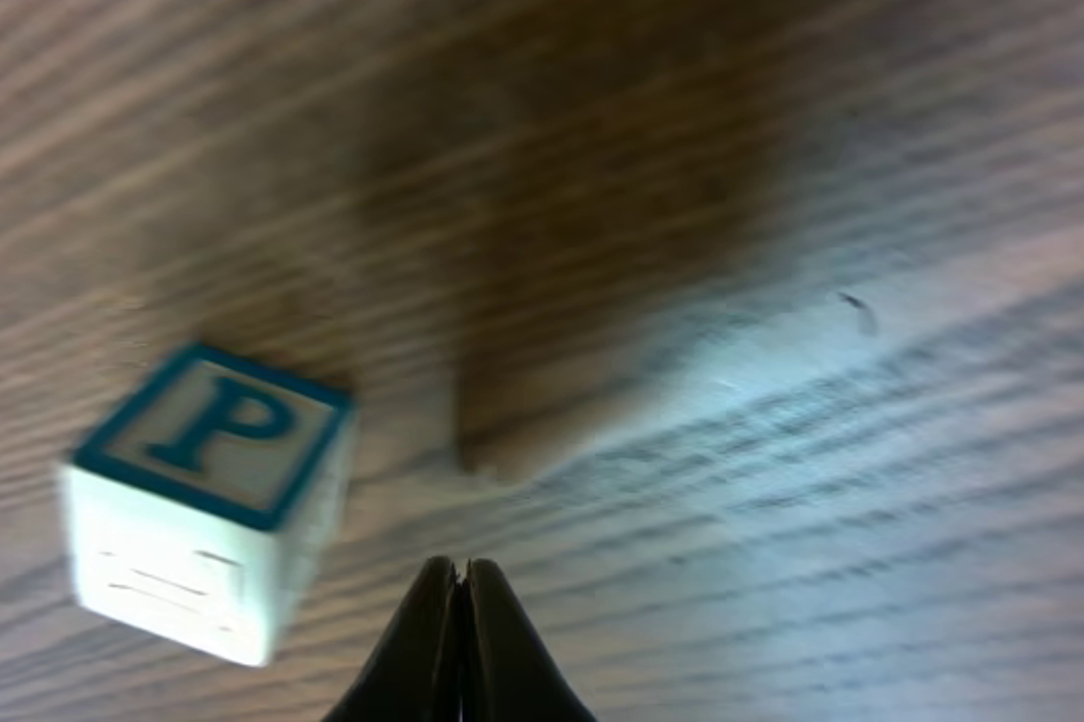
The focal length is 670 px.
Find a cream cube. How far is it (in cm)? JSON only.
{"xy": [203, 479], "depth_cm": 8.5}
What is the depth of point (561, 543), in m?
0.111
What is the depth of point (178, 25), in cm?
8.1
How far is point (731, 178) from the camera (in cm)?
7.6
